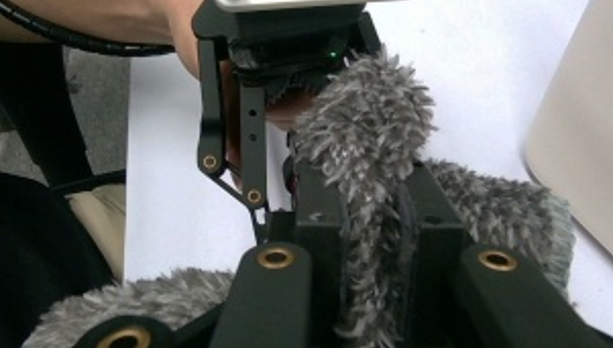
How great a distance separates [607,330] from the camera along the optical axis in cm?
23.7

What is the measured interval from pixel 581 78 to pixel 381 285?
19.5 centimetres

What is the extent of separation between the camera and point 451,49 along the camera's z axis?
0.368 meters

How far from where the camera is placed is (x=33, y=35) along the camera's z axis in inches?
11.81

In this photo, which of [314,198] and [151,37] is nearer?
[314,198]

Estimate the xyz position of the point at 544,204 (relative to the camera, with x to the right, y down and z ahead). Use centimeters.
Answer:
(5.6, 0.7, 10.3)

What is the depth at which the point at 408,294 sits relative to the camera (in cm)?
8.1

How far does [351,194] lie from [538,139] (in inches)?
8.94

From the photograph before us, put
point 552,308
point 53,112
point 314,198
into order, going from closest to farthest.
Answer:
point 552,308 < point 314,198 < point 53,112

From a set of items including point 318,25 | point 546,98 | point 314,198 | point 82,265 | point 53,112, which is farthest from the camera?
point 53,112

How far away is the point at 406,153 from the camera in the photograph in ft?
0.312

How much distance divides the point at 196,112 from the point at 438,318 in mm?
295

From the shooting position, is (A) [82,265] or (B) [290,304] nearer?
(B) [290,304]

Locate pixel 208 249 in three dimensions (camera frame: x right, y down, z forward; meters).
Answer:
(-0.061, 0.047, 0.279)

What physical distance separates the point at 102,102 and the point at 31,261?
109.9 cm

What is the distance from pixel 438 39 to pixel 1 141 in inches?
52.61

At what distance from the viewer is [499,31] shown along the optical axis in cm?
37.8

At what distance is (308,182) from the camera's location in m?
0.092

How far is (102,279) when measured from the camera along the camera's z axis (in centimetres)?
36.0

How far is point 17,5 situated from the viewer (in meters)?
0.266

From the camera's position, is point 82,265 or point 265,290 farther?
point 82,265

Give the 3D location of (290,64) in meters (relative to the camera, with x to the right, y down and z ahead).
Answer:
(-0.007, -0.045, 0.179)

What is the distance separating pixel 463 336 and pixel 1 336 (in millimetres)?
327
